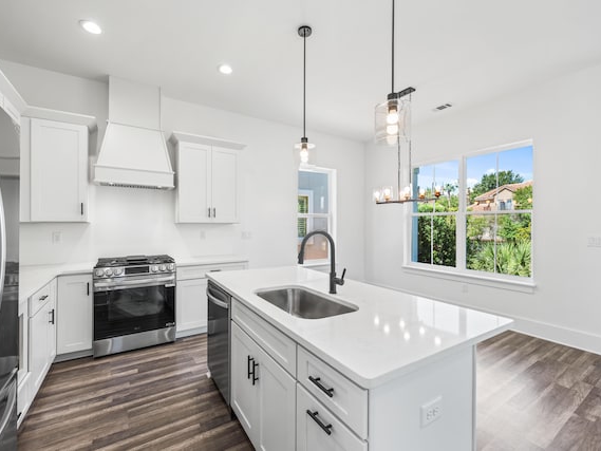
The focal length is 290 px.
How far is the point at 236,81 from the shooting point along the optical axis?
341cm

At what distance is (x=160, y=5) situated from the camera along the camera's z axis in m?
2.22

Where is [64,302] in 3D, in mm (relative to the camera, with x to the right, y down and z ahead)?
(-2246, 735, 2712)

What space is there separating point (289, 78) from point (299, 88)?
0.83ft

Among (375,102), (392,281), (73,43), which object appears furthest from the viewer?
(392,281)

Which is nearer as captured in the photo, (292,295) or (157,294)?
(292,295)

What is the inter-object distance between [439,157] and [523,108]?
1167mm

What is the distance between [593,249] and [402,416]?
3.55 meters

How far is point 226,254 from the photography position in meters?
4.22

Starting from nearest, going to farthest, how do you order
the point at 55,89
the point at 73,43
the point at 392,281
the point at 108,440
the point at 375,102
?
the point at 108,440
the point at 73,43
the point at 55,89
the point at 375,102
the point at 392,281

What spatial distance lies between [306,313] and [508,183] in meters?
3.56

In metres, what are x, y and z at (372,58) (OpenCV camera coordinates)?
(0.72, -1.68, 2.97)

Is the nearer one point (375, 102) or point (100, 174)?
point (100, 174)

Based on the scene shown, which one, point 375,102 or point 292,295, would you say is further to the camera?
point 375,102

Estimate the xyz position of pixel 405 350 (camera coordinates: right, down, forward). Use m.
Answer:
(0.38, 0.45, 1.08)

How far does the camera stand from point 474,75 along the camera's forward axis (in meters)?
3.33

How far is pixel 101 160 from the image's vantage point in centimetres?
304

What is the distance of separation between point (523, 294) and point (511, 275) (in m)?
0.31

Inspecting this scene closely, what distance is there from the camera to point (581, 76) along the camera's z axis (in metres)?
3.27

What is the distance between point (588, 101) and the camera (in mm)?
3232

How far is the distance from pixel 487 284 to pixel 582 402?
193cm

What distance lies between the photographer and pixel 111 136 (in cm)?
315

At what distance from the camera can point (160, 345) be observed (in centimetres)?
318
